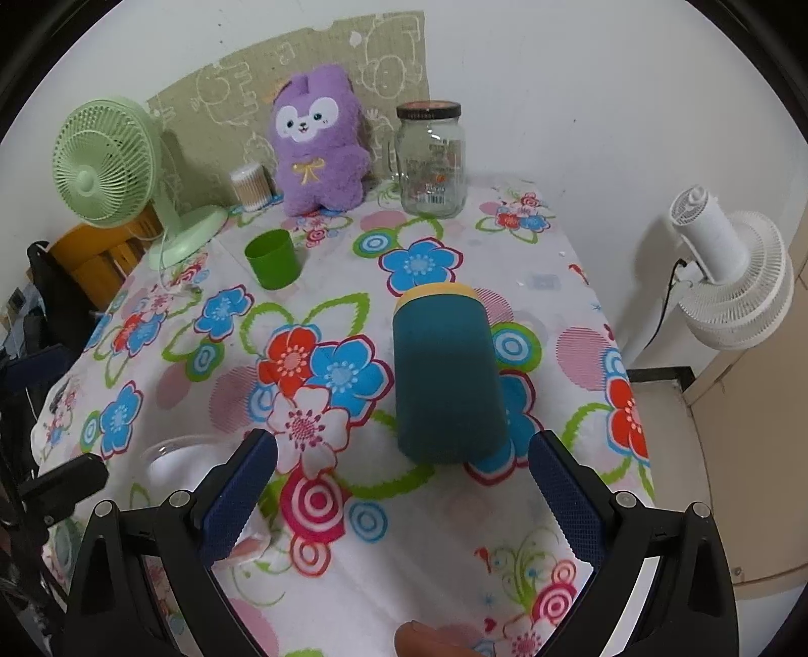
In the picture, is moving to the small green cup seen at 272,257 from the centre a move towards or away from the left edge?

towards

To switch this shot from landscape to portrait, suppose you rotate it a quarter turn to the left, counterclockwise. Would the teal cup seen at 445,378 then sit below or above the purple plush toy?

above

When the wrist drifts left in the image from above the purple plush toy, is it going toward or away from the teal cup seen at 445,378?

away from

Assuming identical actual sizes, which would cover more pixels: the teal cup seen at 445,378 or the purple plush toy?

the teal cup

